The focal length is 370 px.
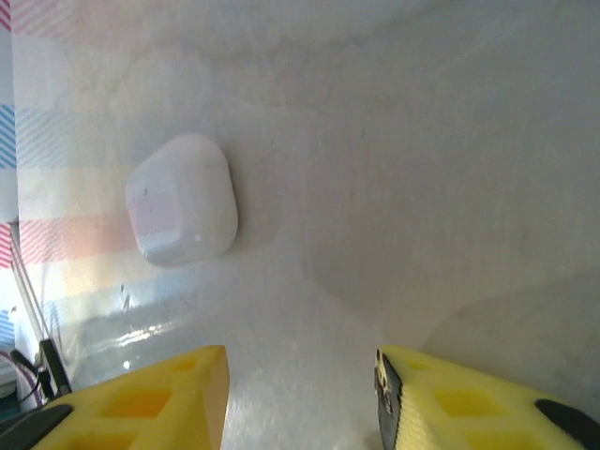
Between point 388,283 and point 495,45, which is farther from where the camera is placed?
point 388,283

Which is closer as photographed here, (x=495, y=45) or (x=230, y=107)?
(x=495, y=45)

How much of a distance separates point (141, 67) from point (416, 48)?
0.143 m

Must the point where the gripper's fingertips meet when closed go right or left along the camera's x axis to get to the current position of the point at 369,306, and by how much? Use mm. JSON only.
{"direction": "right", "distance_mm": 18}

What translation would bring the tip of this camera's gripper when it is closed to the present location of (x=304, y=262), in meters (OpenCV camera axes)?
(0.001, -0.024, 0.020)

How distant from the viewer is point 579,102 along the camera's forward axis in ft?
0.202

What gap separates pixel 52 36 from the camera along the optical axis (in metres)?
0.272

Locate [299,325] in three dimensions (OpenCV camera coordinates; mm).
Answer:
(1, 32, 117)

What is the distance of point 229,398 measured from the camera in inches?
6.04

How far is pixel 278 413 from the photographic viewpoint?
0.131 m

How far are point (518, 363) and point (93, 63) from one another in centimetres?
25.4

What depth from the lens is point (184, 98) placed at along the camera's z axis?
0.495ft

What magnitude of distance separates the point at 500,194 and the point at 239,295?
0.318ft

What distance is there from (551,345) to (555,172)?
32 mm

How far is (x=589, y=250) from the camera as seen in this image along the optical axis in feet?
0.207

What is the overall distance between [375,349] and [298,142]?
6.2 cm

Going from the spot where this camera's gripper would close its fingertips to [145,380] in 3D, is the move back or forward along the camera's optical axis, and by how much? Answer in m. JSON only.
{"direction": "back", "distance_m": 0.021}

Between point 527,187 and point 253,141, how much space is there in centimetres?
8.2

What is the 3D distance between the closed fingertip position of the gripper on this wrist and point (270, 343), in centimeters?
3.8

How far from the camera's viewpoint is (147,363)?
8.40 inches

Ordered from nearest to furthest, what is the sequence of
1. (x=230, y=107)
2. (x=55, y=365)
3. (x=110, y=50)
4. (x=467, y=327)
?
(x=467, y=327), (x=230, y=107), (x=110, y=50), (x=55, y=365)

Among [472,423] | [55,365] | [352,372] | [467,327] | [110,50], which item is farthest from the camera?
[55,365]

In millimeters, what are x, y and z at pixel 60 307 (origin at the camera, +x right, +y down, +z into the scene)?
(-231, 80, 359)

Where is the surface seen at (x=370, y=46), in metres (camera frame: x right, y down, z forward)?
(0.018, -0.043, 0.088)

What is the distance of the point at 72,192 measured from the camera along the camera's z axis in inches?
11.06

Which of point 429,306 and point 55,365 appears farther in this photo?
point 55,365

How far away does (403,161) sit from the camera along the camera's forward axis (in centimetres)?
8.5
